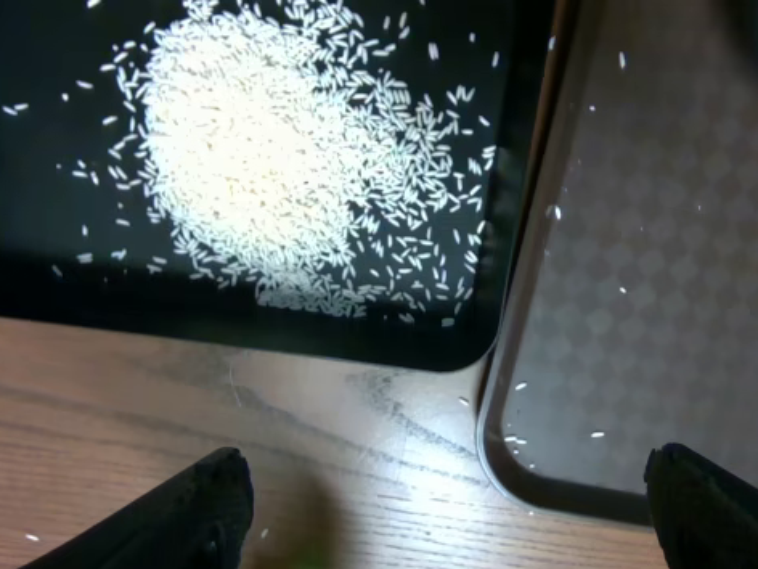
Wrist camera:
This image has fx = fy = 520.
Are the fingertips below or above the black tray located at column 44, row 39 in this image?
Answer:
below
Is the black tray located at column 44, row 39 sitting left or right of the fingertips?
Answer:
left
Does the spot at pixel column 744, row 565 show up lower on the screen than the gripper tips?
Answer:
yes
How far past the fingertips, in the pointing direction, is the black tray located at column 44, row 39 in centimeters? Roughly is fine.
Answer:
19 cm
